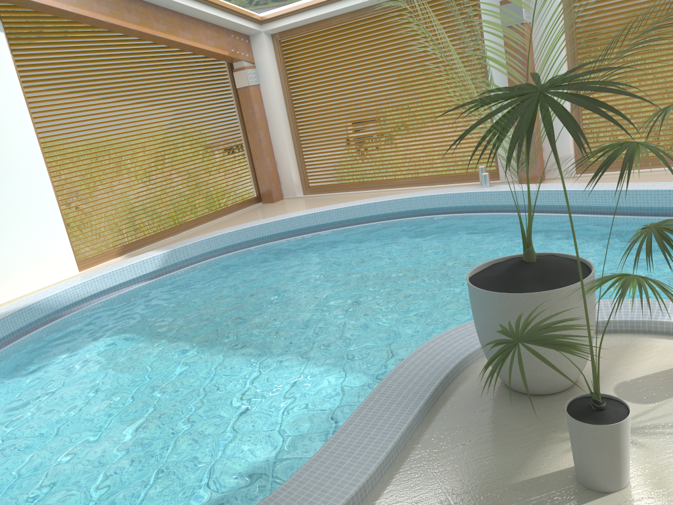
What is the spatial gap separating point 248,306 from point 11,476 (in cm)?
289

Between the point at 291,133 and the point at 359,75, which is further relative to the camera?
the point at 291,133

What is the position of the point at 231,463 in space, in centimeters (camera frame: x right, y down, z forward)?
(-63, 128, 353)

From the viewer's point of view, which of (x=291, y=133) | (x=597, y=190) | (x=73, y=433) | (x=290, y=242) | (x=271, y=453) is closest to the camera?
(x=271, y=453)

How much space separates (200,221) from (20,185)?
3.24 meters

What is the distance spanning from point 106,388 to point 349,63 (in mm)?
7231

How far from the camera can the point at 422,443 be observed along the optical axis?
2929mm

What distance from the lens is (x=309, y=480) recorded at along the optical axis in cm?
268

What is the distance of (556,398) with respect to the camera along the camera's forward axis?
10.1 feet

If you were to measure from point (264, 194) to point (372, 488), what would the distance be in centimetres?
898

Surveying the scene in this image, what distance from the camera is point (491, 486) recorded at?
8.32 feet

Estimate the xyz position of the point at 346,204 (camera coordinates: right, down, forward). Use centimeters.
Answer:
(16, -76, 919)

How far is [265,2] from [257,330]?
481 inches

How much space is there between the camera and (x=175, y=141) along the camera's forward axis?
50.5ft

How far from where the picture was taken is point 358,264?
23.2 ft

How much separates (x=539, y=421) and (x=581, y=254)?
347 cm

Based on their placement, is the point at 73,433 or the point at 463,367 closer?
the point at 463,367

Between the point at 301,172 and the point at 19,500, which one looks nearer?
the point at 19,500

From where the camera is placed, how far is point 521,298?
9.45ft

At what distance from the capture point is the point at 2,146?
7.37 meters

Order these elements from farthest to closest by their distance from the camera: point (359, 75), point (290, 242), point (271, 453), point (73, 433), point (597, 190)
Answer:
1. point (359, 75)
2. point (290, 242)
3. point (597, 190)
4. point (73, 433)
5. point (271, 453)

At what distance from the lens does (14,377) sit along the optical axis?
557 cm

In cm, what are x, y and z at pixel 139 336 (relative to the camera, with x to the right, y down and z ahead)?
(-204, 87, 604)
